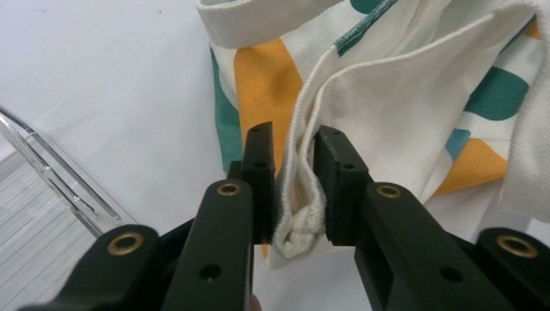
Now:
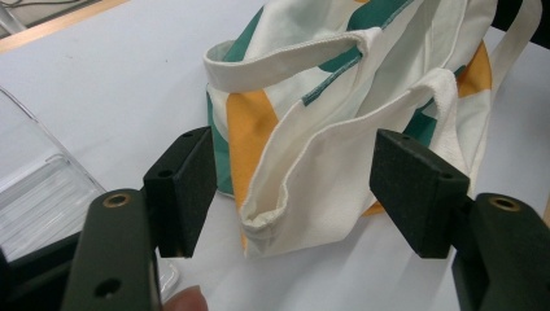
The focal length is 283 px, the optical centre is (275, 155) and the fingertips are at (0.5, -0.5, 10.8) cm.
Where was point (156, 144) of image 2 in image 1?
[152, 116]
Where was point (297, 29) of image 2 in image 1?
out of view
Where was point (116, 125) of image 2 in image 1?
[103, 94]
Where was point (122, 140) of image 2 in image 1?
[112, 113]
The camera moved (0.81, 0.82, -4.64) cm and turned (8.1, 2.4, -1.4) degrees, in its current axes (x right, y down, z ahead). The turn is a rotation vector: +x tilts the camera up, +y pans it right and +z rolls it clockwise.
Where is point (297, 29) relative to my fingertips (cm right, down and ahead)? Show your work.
In image 1: out of view, so can't triangulate
Depth: about 27.7 cm
Right of the camera: about 2.2 cm
Down from the camera: about -12.5 cm
From the fingertips = (right, down, depth) - fingertips = (2.2, -12.5, 27.7) - (0.5, -0.5, 10.8) = (1.7, -12.0, 16.9) cm
Would the fingertips close on that exact spot? no
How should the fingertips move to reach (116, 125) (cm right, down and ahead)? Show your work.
In image 1: (103, 94)
Lens distortion: small
Corrected for the turn = (103, 94) rotated by (-8.1, -2.4, 1.4) degrees = (91, 130)
Shift in x = 91 - 116 = -25 px
Pixels from centre = 91 - 275 = -184 px
Depth = (focal length * move right - pixels from centre * move ahead) / shift = (283 * 0.81 - (-184) * (-4.64)) / (-25) = (229.23 - 853.76) / (-25) = -624.53 / (-25) = 25.0 cm
Right of the camera: about -14.2 cm
Down from the camera: about -2.7 cm
From the fingertips = (right, down, depth) - fingertips = (-14.2, -2.7, 25.0) - (0.5, -0.5, 10.8) = (-14.7, -2.2, 14.2) cm
Would the fingertips close on that exact spot? no
